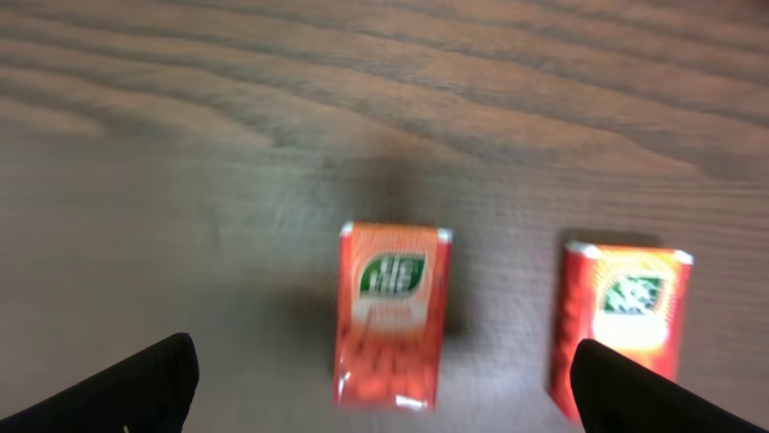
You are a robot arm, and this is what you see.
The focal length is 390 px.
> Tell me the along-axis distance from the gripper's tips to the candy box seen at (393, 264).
0.037 m
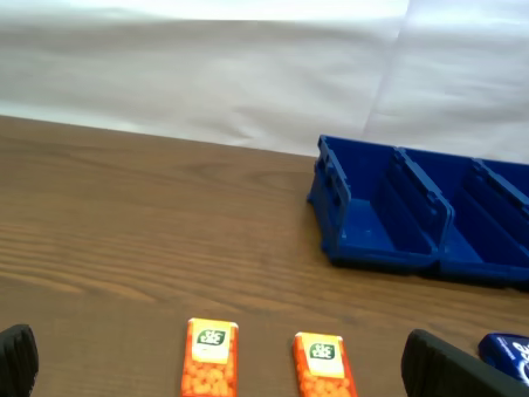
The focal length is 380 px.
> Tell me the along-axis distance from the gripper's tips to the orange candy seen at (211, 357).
0.122 m
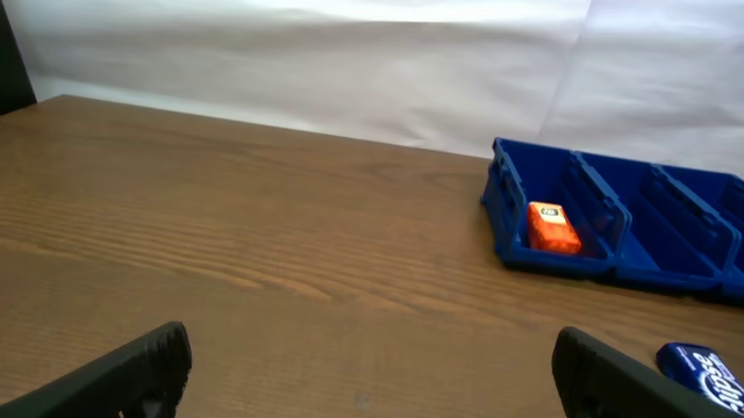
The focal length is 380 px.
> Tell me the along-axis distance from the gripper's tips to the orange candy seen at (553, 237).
0.256 m
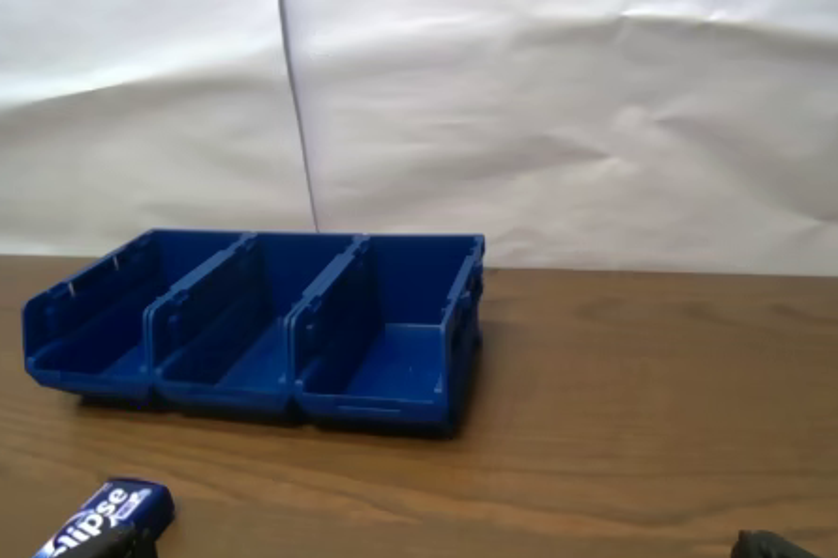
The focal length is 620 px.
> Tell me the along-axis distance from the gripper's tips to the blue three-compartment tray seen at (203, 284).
0.326 m
